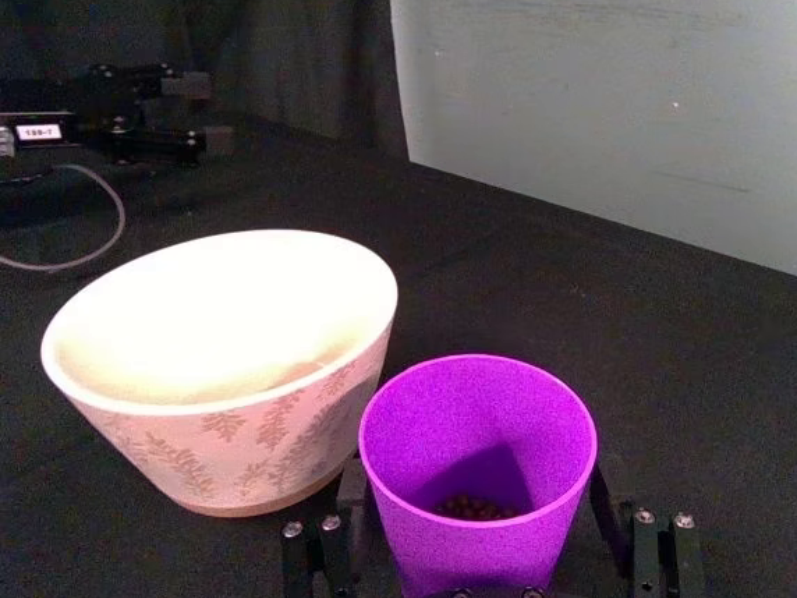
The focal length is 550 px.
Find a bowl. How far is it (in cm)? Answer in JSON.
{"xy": [209, 321], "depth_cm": 27.4}
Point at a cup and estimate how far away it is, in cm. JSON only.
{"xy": [481, 462], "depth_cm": 16.5}
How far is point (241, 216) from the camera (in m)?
0.492
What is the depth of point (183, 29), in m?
0.783
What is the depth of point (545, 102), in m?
0.795
